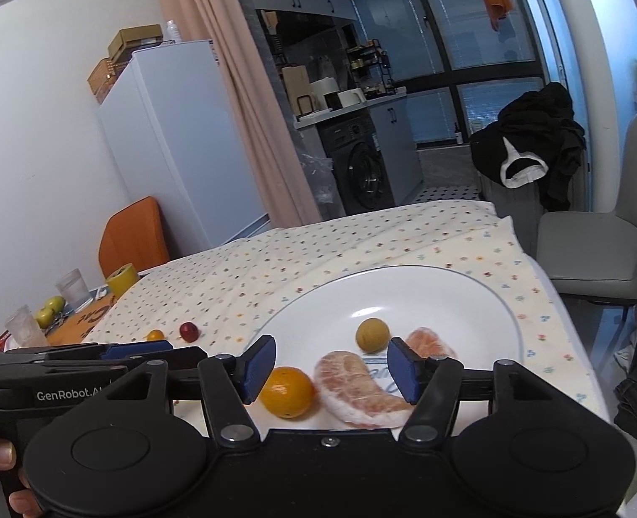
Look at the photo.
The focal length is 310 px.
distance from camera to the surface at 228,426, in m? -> Roughly 0.06 metres
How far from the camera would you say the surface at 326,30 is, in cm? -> Roughly 205 centimetres
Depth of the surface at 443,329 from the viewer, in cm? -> Roughly 23 centimetres
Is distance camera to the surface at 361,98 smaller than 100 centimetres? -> Nope
